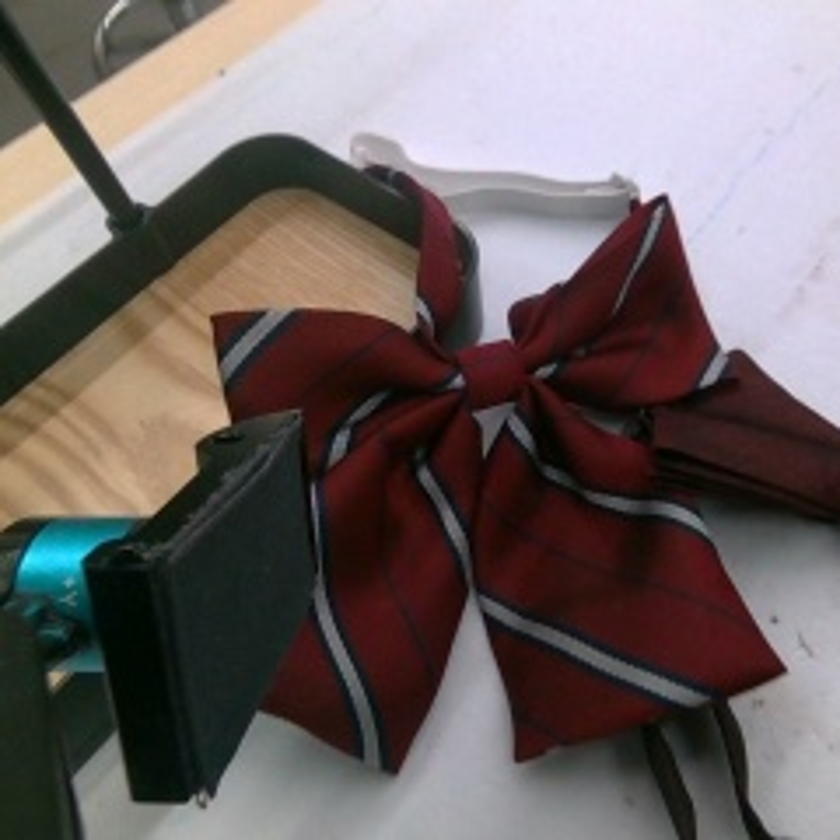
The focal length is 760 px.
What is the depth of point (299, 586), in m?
0.096
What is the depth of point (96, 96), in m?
0.341
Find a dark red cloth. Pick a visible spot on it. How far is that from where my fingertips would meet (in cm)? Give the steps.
Where the fingertips would meet: pixel (579, 470), depth ~ 11.4 cm
Dark red cloth: pixel (537, 526), depth ~ 19.2 cm
Forward = object depth - fingertip depth = 19.2 - 11.4 = 7.8 cm
Right of the fingertips ~ -0.4 cm
Down from the fingertips ~ 1.9 cm
Total distance = sqrt(forward**2 + right**2 + down**2) = sqrt(7.8**2 + (-0.4)**2 + 1.9**2) = 8.0 cm
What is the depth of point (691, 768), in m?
0.169
